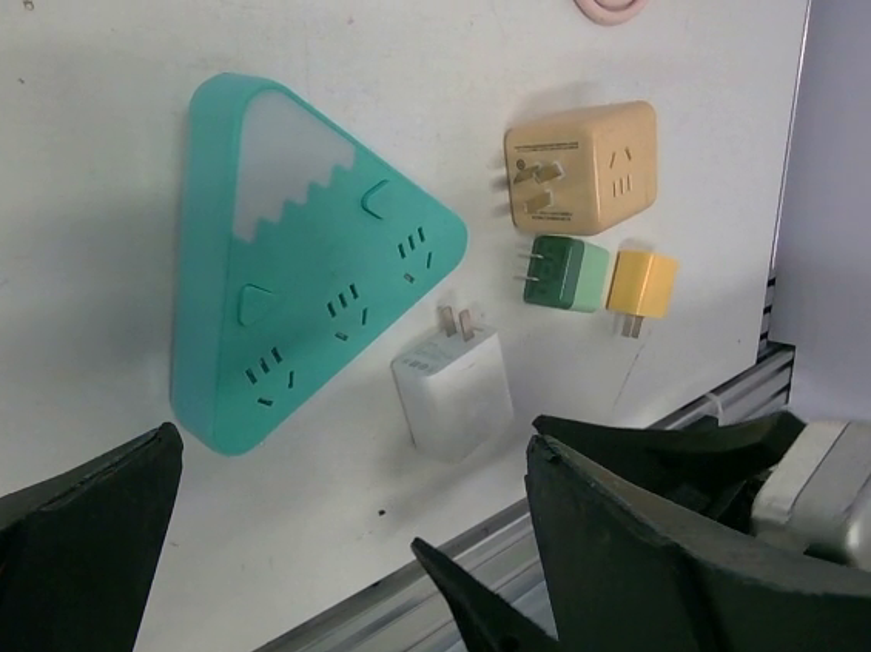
Gripper needs clearance from the white plug. Right or left?
Answer: left
if the tan adapter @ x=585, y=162 stays where it is, does the gripper have to go left to line up with it?
Answer: no
Imagine someone sliding the teal power strip over to the tan adapter. Right or left, in the image?
Answer: right
With respect to the picture, does the tan adapter head down or up to reach the white plug?
Answer: down
